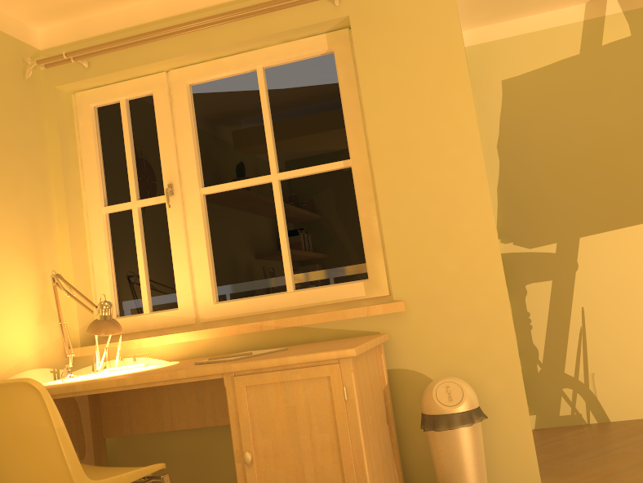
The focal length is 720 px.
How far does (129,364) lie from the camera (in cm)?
316

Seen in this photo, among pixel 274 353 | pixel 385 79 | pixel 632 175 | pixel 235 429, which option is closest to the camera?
pixel 235 429

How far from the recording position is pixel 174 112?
3.49 metres

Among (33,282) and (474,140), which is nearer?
(474,140)

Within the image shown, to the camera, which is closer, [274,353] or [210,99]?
[274,353]

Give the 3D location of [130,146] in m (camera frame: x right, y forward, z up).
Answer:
(-0.94, 3.53, 0.46)

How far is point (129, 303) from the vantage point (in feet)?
11.5

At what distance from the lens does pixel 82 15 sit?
343cm

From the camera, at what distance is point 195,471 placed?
321 centimetres

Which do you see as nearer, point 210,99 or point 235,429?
point 235,429

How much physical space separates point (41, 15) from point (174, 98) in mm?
724

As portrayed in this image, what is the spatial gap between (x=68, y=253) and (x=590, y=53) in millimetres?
3112

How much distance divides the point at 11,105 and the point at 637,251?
11.1 ft

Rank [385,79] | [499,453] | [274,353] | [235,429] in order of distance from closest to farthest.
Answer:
[235,429]
[274,353]
[499,453]
[385,79]

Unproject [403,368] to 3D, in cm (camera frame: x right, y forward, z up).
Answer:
(34, 301, -52)

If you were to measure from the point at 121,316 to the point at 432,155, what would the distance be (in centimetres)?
168

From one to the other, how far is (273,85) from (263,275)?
35.0 inches

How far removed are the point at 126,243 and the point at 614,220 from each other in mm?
2703

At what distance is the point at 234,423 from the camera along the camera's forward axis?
8.07 feet

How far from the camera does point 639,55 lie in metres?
4.16

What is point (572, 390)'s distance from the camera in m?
4.16

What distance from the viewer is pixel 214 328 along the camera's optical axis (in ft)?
10.4

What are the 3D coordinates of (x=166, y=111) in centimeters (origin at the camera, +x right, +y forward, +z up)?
(-75, 347, 63)
